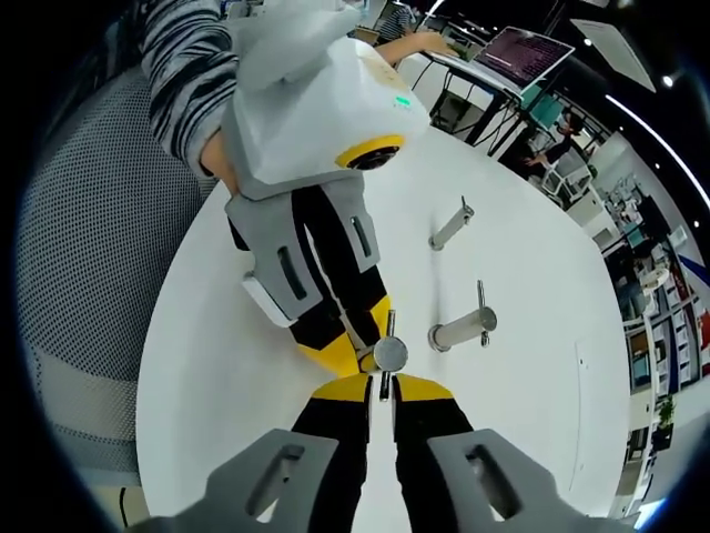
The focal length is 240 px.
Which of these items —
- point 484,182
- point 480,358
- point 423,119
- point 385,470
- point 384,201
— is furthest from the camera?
point 484,182

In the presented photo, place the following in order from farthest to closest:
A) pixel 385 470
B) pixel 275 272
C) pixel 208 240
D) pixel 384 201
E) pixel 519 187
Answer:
pixel 519 187 → pixel 384 201 → pixel 208 240 → pixel 385 470 → pixel 275 272

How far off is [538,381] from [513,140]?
2.109m

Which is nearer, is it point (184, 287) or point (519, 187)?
point (184, 287)

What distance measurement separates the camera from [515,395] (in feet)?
0.652

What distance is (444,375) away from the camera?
186mm

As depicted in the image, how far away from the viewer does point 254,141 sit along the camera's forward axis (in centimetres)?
6.3

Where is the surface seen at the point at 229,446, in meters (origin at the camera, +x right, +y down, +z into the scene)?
(-0.099, 0.123, 0.107)

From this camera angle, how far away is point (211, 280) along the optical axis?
15.9cm

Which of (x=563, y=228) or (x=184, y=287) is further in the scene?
(x=563, y=228)

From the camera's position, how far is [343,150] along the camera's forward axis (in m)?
0.071

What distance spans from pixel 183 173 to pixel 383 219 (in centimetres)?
22.5

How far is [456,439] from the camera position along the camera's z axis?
0.168ft

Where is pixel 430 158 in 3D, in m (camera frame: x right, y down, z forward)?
(0.102, -0.189, 0.352)

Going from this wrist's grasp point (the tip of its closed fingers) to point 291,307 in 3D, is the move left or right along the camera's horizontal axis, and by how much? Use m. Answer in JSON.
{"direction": "left", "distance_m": 0.040}

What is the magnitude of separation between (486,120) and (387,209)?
0.650m

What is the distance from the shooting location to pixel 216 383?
5.00 inches

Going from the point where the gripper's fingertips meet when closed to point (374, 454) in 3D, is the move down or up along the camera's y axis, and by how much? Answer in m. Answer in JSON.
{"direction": "down", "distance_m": 0.076}

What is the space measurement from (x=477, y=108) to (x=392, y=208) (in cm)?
206.0

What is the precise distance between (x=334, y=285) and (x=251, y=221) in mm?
76

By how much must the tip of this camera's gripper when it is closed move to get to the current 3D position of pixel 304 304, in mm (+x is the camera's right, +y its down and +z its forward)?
(-35, -46, -16)

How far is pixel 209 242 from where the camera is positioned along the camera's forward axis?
0.562 feet

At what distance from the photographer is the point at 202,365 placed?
0.420 feet

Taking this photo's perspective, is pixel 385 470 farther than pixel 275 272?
Yes

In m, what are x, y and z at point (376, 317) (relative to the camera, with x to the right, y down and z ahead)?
(0.004, 0.029, 0.146)

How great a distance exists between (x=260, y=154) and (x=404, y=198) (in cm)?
23.0

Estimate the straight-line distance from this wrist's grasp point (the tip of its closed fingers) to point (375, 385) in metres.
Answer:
0.050
